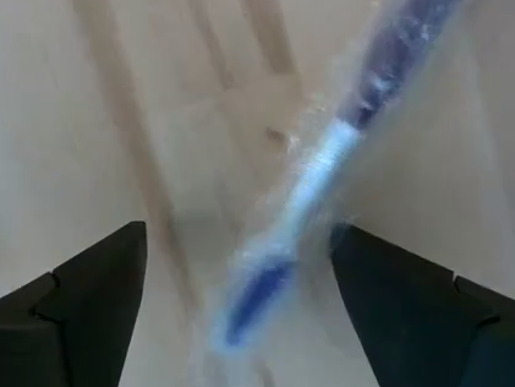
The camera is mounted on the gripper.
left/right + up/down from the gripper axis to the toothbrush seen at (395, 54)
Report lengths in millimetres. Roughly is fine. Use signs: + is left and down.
(-34, -51)
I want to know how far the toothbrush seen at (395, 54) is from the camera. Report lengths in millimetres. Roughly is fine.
93
